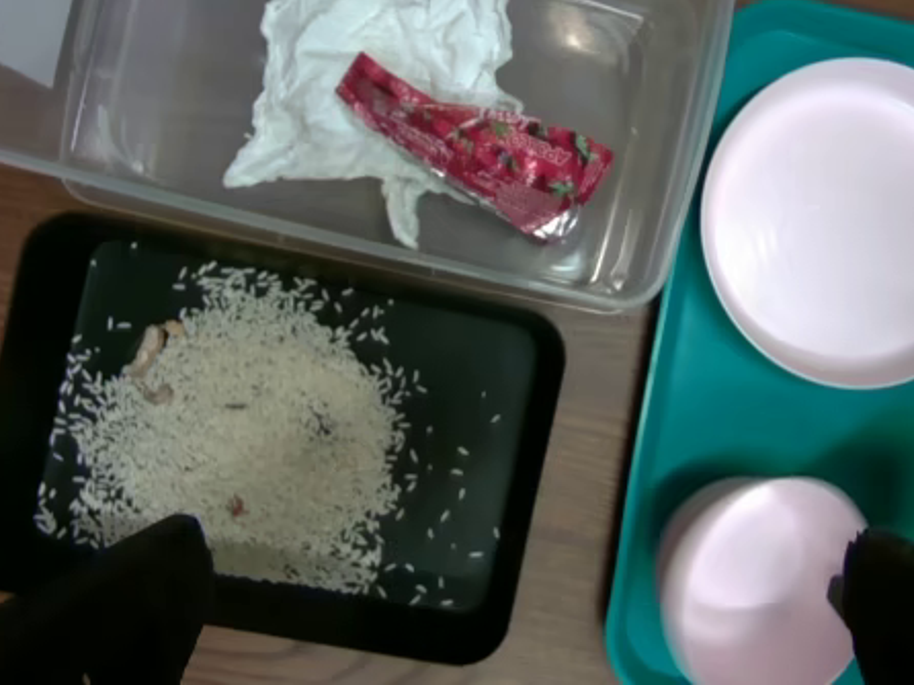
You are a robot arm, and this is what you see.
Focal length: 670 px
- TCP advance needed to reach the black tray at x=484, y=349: 10.2 inches.
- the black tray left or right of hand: Left.
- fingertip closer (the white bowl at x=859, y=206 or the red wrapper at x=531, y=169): The red wrapper.
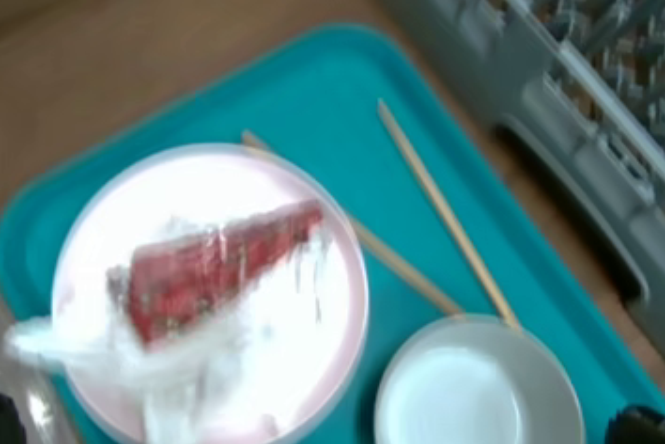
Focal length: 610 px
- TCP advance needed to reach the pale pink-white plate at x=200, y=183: 11.4 inches.
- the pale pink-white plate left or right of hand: Left.
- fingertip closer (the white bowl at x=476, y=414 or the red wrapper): The red wrapper.
